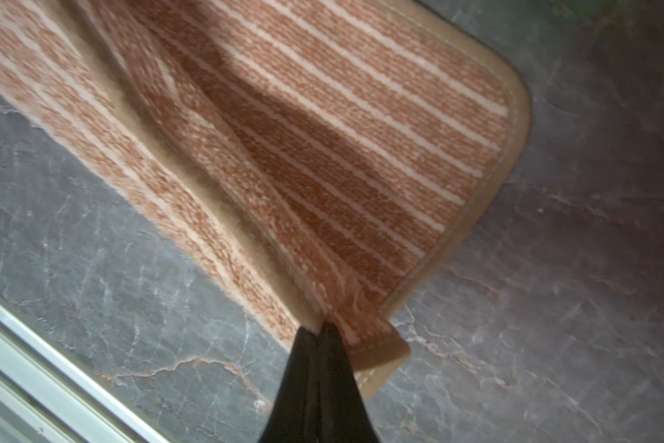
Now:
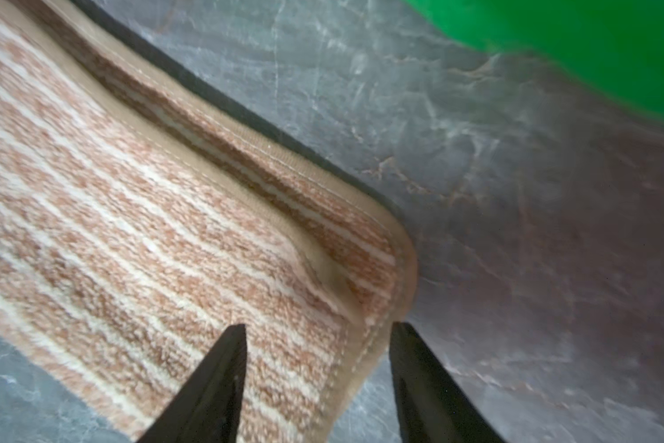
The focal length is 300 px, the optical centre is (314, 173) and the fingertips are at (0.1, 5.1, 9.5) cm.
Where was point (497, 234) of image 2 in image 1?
[639, 65]
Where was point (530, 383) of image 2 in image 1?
[639, 220]
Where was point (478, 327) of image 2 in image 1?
[599, 161]
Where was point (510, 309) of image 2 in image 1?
[636, 146]
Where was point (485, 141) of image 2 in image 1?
out of view
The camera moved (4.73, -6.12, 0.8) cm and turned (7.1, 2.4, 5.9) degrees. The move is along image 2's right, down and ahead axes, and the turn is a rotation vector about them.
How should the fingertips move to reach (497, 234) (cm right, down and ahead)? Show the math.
In image 1: (639, 65)
Lens distortion: small
Corrected for the turn = (639, 65) rotated by (-7.1, -2.4, -5.9) degrees = (591, 80)
Disparity in y = 80 - 234 = -154 px
Pixels from centre = 80 - 173 = -93 px
Depth = (focal length * move down - pixels from centre * move ahead) / disparity = (300 * (-6.12) - (-93) * 0.8) / (-154) = (-1836 - (-74.4)) / (-154) = -1761.6 / (-154) = 11.4 cm
Right of the camera = (x - centre x) * depth / focal length = (497 - 314) * 11.4 / 300 = 7.0 cm
Down from the camera = (y - centre y) * depth / focal length = (234 - 173) * 11.4 / 300 = 2.3 cm
From the fingertips = (right, down, depth) - fingertips = (7.0, 2.3, 11.4) - (0.1, 5.1, 9.5) = (6.9, -2.8, 1.9) cm
Would the fingertips close on that exact spot? no
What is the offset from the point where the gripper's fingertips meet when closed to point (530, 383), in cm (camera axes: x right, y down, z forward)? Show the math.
In image 1: (639, 220)
Lens distortion: small
Corrected for the turn = (639, 220) rotated by (-7.1, -2.4, -5.9) degrees = (624, 223)
Disparity in y = 223 - 383 = -160 px
Pixels from centre = 223 - 173 = 50 px
Depth = (focal length * move down - pixels from centre * move ahead) / disparity = (300 * (-6.12) - 50 * 0.8) / (-160) = (-1836 - 40) / (-160) = -1876 / (-160) = 11.7 cm
Right of the camera ~ 8.4 cm
Down from the camera ~ 7.6 cm
From the fingertips = (right, down, depth) - fingertips = (8.4, 7.6, 11.7) - (0.1, 5.1, 9.5) = (8.3, 2.5, 2.2) cm
Would the fingertips close on that exact spot? no
